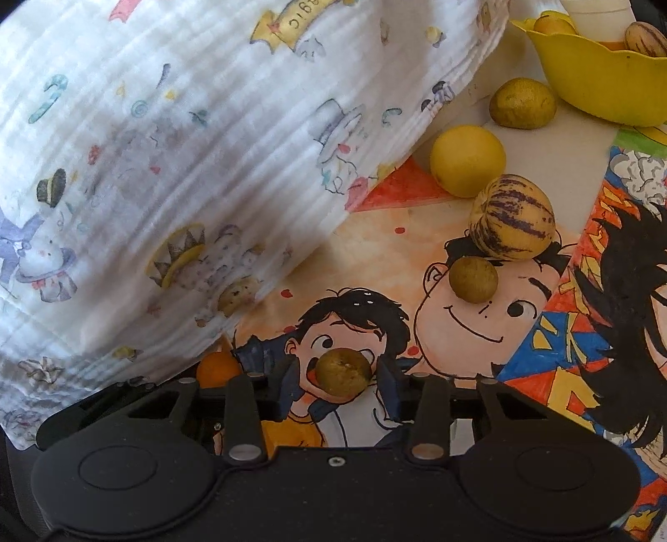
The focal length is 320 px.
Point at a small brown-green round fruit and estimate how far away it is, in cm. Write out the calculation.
Location: (343, 372)
Edges: (322, 390), (364, 355)
Span in pixels = √((364 − 322)² + (390 − 355)²) = 55 px
Physical span ≈ 2.8 cm
Distance = focal length × physical span / span in pixels = 320 × 2.8 / 55 = 16.3 cm
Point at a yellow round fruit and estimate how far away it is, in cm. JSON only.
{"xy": [467, 160], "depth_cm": 18.4}
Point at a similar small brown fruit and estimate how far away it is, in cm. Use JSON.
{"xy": [473, 279], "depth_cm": 15.6}
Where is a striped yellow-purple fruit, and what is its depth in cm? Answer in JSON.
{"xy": [512, 222], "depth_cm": 13.8}
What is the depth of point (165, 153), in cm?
10.8
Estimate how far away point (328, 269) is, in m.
0.222
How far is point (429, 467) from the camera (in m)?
0.051
